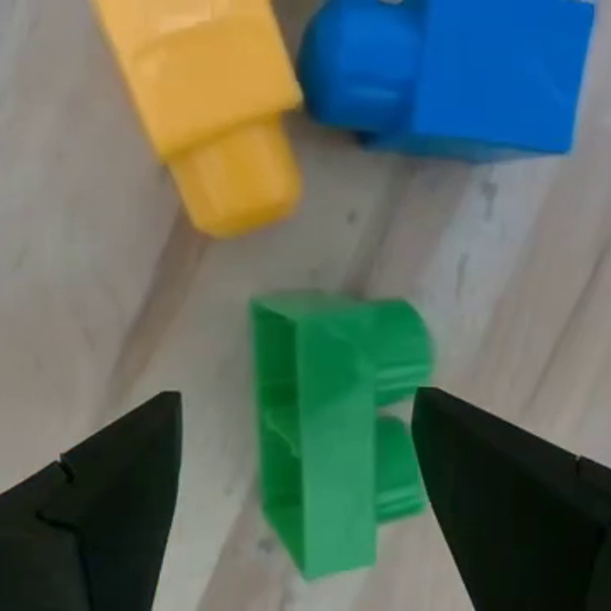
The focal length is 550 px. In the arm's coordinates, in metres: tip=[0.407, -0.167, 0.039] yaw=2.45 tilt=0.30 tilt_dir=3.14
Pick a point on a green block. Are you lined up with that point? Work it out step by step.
Green block: at (330, 423)
Spot straight below the gripper: (258, 368)
Offset right in the image ≈ 0.011 m
Offset up in the image ≈ -0.007 m
Image right, in the arm's axes = (cos(yaw), sin(yaw)) = (cos(2.45), sin(2.45)) = (-0.770, 0.638)
Image up, in the arm's axes = (-sin(yaw), cos(yaw)) = (-0.638, -0.770)
Move = offset right × image right + offset up × image up = 0.011 × (-0.770, 0.638) + (-0.007) × (-0.638, -0.770) = (-0.004, 0.012) m
Goal = tip + move = (0.407, -0.167) + (-0.004, 0.012) = (0.403, -0.155) m
Distance to move = √((-0.004)² + 0.012²) = 0.013 m
Lined up (within 0.02 m)? 0.013 < 0.02, so yes
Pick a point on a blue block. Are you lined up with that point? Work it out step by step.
Blue block: at (464, 77)
Spot straight below the gripper: (258, 368)
Offset right in the image ≈ 0.037 m
Offset up in the image ≈ 0.066 m
Image right, in the arm's axes = (cos(yaw), sin(yaw)) = (cos(2.45), sin(2.45)) = (-0.770, 0.638)
Image up, in the arm's axes = (-sin(yaw), cos(yaw)) = (-0.638, -0.770)
Move = offset right × image right + offset up × image up = 0.037 × (-0.770, 0.638) + 0.066 × (-0.638, -0.770) = (-0.071, -0.027) m
Goal = tip + move = (0.407, -0.167) + (-0.071, -0.027) = (0.336, -0.194) m
Distance to move = √((-0.071)² + (-0.027)²) = 0.076 m
Lined up (within 0.02 m)? 0.076 ≥ 0.02, so no
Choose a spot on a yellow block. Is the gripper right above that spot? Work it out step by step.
Yellow block: at (206, 102)
Spot straight below the gripper: (258, 368)
Offset right in the image ≈ -0.016 m
Offset up in the image ≈ 0.060 m
Image right, in the arm's axes = (cos(yaw), sin(yaw)) = (cos(2.45), sin(2.45)) = (-0.770, 0.638)
Image up, in the arm's axes = (-sin(yaw), cos(yaw)) = (-0.638, -0.770)
Move = offset right × image right + offset up × image up = -0.016 × (-0.770, 0.638) + 0.060 × (-0.638, -0.770) = (-0.026, -0.056) m
Goal = tip + move = (0.407, -0.167) + (-0.026, -0.056) = (0.381, -0.223) m
Distance to move = √((-0.026)² + (-0.056)²) = 0.062 m
Lined up (within 0.02 m)? 0.062 ≥ 0.02, so no
